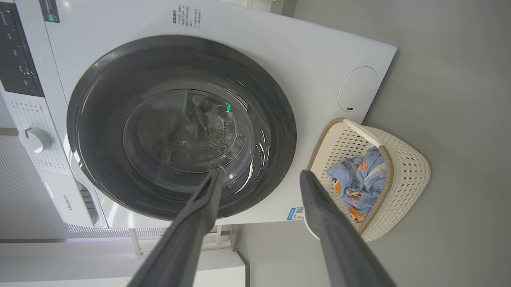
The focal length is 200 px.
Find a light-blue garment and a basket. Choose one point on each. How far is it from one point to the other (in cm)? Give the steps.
Light-blue garment: pixel (371, 172), depth ≈ 40.8 cm
Basket: pixel (346, 138), depth ≈ 51.0 cm
Gap in the image plane ≈ 7.1 cm
Depth gap = 51.0 - 40.8 = 10.2 cm
Distance = sqrt(gap in the image plane^2 + depth gap^2) = sqrt(7.1^2 + 10.2^2) = 12.4 cm
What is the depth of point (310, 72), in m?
0.424
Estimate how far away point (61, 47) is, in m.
0.318
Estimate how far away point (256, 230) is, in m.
1.400
